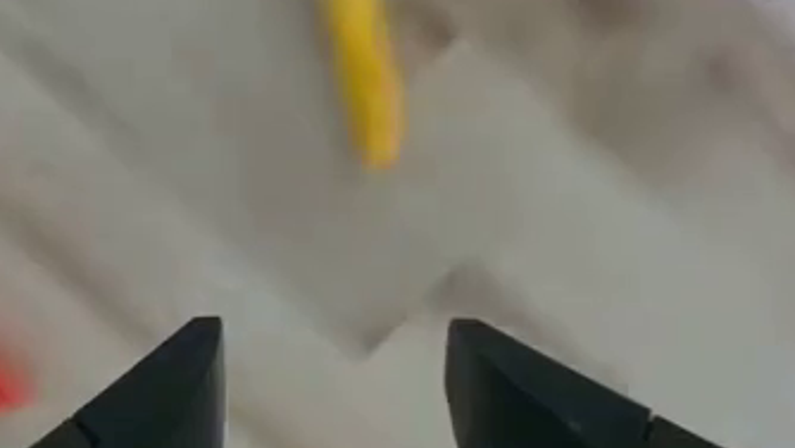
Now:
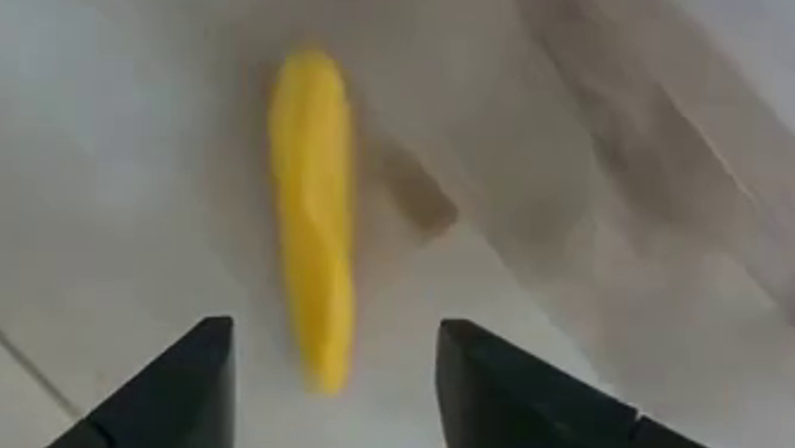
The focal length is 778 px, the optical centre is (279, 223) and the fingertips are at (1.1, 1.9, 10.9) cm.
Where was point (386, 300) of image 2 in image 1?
[419, 97]
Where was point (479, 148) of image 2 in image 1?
out of view
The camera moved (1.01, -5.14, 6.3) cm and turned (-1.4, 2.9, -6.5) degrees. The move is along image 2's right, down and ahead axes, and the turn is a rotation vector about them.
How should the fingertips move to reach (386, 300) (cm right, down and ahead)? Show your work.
In image 1: (419, 97)
Lens distortion: small
With the camera's turn undone = (419, 97) rotated by (1.4, -2.9, 6.5) degrees = (394, 93)
Parallax in y = 93 - 300 = -207 px
Pixels from centre = 93 - 223 = -130 px
Depth = (focal length * move down - pixels from centre * move ahead) / parallax = (778 * (-5.14) - (-130) * 6.3) / (-207) = (-3998.92 - (-819)) / (-207) = -3179.92 / (-207) = 15.4 cm
Right of the camera = (x - centre x) * depth / focal length = (386 - 279) * 15.4 / 778 = 2.1 cm
Down from the camera = (y - centre y) * depth / focal length = (300 - 223) * 15.4 / 778 = 1.5 cm
From the fingertips = (right, down, depth) - fingertips = (2.1, 1.5, 15.4) - (1.1, 1.9, 10.9) = (1.0, -0.4, 4.5) cm
Is that point where the fingertips would close? no
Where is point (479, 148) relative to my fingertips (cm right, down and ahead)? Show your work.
In image 1: out of view, so can't triangulate
Estimated depth: about 15.1 cm
Right of the camera = (x - centre x) * depth / focal length = (479 - 279) * 15.1 / 778 = 3.9 cm
Down from the camera = (y - centre y) * depth / focal length = (148 - 223) * 15.1 / 778 = -1.5 cm
From the fingertips = (right, down, depth) - fingertips = (3.9, -1.5, 15.1) - (1.1, 1.9, 10.9) = (2.8, -3.4, 4.2) cm
Is that point where the fingertips would close? no
